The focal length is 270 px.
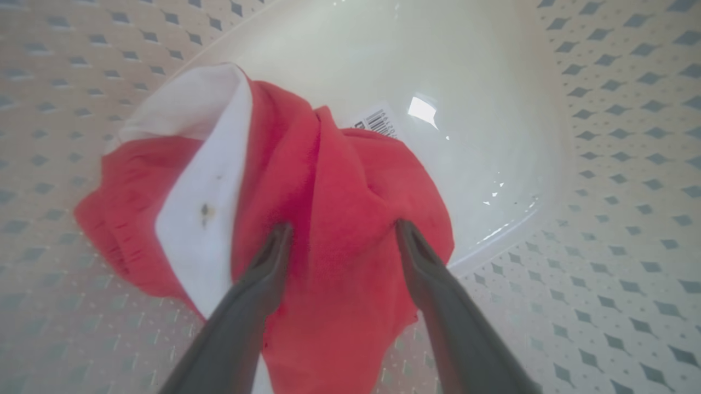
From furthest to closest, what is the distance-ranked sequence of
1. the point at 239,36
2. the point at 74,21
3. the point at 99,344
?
the point at 239,36
the point at 99,344
the point at 74,21

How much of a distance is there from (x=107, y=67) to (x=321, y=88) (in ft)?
0.380

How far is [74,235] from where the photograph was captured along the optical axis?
0.144m

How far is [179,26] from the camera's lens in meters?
0.139

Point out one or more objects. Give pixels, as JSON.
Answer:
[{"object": "barcode label", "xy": [378, 121]}, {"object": "red clothing", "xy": [339, 180]}]

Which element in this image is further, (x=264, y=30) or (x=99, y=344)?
(x=264, y=30)

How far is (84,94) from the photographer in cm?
13.0

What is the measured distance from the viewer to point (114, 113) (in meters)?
0.152

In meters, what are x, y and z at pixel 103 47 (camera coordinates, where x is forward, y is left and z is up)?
(0.120, 0.121, 0.078)

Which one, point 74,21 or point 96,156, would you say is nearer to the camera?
point 74,21

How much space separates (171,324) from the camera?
168mm

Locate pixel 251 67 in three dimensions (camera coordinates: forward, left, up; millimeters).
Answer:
(165, 64, 88)

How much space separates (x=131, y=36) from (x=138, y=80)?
27 mm

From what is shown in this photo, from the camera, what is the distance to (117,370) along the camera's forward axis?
12.9 cm

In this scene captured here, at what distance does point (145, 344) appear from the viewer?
0.484 feet

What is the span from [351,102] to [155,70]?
11.8 cm

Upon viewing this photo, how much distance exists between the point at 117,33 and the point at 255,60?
6.9 cm

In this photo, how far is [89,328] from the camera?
12.8cm
